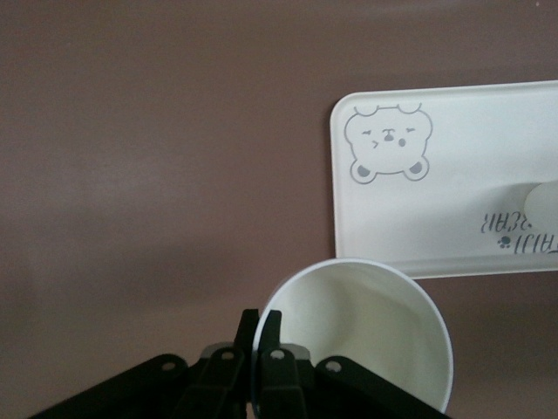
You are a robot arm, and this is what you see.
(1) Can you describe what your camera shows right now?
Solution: My black gripper is at the rim of a white cup on a brown surface, next to a white tray with an upside-down bear drawing.
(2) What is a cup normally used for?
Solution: Holding drinks
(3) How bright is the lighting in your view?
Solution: Fairly dim
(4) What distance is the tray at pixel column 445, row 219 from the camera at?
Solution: Approx. 40.5cm
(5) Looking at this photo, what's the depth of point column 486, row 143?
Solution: Approx. 39.5cm
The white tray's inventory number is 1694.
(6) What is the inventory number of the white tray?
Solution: The white tray's inventory number is 1694.
